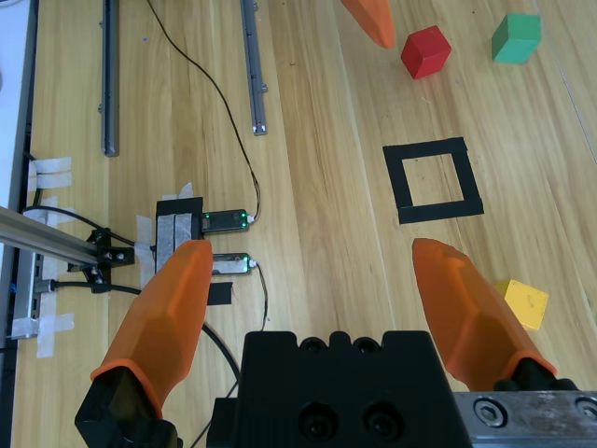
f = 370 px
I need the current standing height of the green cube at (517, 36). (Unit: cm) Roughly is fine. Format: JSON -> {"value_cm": 4}
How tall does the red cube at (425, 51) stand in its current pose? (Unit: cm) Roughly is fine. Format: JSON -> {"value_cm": 4}
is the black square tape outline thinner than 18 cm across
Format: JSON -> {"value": true}
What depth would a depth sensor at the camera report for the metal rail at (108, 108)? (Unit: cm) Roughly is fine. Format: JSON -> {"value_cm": 46}
